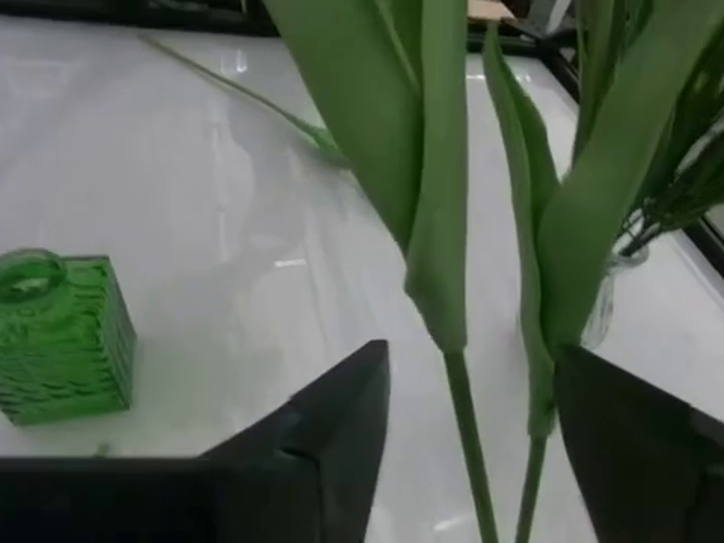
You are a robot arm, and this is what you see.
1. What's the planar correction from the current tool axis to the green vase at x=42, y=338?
The sideways and vertical offset from the gripper's axis to the green vase at x=42, y=338 is 17.5 centimeters to the left and 4.2 centimeters down.
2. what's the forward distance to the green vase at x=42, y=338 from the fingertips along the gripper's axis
The axial distance from the jaws to the green vase at x=42, y=338 is 8.6 centimeters.
